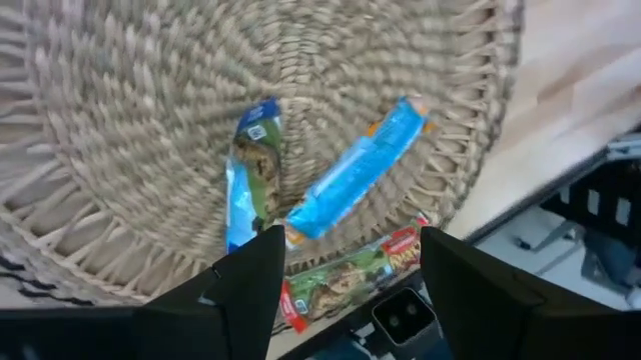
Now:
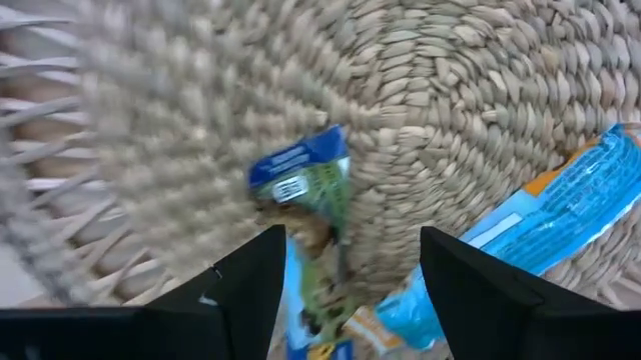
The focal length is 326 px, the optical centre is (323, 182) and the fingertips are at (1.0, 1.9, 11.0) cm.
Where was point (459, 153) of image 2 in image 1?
[328, 114]
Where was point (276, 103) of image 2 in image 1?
[209, 79]
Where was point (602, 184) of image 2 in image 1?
[400, 126]
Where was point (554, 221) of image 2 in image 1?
[380, 149]
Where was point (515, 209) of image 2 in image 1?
[361, 146]
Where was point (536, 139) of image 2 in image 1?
[368, 104]
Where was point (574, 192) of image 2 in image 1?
[388, 132]
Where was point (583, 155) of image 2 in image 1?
[390, 113]
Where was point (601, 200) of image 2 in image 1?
[400, 135]
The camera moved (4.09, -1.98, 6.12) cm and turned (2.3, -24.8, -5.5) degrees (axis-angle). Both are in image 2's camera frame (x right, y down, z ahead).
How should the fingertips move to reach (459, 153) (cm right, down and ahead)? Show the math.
Match in image 1: (328, 114)
Lens distortion: small
With the camera's turn undone = (328, 114) rotated by (-2.3, 24.8, 5.5) degrees = (486, 129)
Shift in x = 486 - 459 = 27 px
Pixels from centre = 486 - 323 = 163 px
Depth = (focal length × move right - pixels from centre × move ahead) / shift = (326 × 4.09 - 163 × 6.12) / 27 = (1333.34 - 997.56) / 27 = 335.78 / 27 = 12.4 cm
Right of the camera = (x - centre x) × depth / focal length = (459 - 323) × 12.4 / 326 = 5.2 cm
Down from the camera = (y - centre y) × depth / focal length = (153 - 182) × 12.4 / 326 = -1.1 cm
From the fingertips = (right, down, depth) - fingertips = (5.2, -1.1, 12.4) - (1.0, 1.9, 11.0) = (4.2, -3.0, 1.4) cm
Between the fingers? no
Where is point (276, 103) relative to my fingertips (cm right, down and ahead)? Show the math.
Match in image 1: (209, 79)
Lens distortion: small
With the camera's turn undone = (209, 79) rotated by (-2.3, 24.8, 5.5) degrees = (364, 95)
Shift in x = 364 - 276 = 88 px
Pixels from centre = 364 - 323 = 41 px
Depth = (focal length × move right - pixels from centre × move ahead) / shift = (326 × 4.09 - 41 × 6.12) / 88 = (1333.34 - 250.92) / 88 = 1082.42 / 88 = 12.3 cm
Right of the camera = (x - centre x) × depth / focal length = (276 - 323) × 12.3 / 326 = -1.8 cm
Down from the camera = (y - centre y) × depth / focal length = (103 - 182) × 12.3 / 326 = -3.0 cm
From the fingertips = (right, down, depth) - fingertips = (-1.8, -3.0, 12.3) - (1.0, 1.9, 11.0) = (-2.8, -4.9, 1.3) cm
Between the fingers? no
